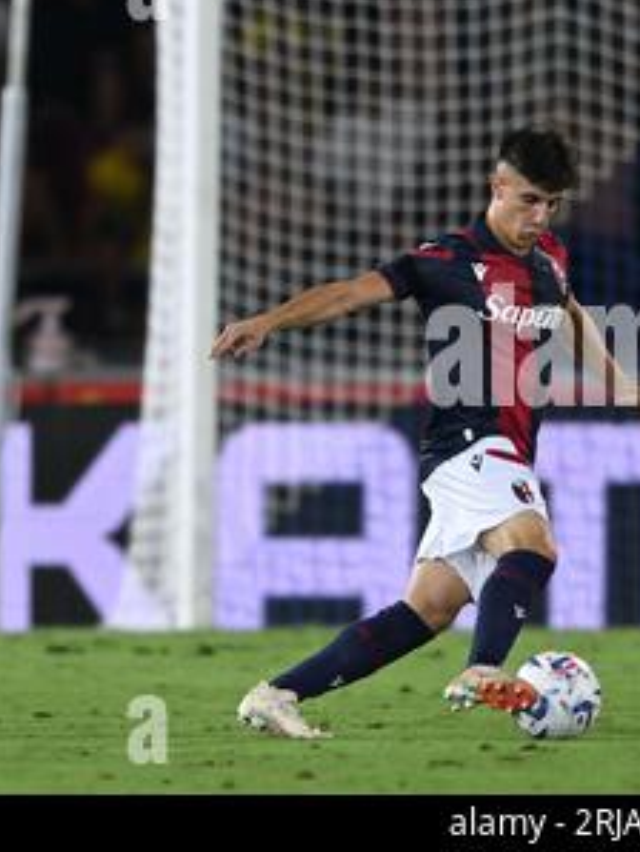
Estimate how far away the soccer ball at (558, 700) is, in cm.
1648.4
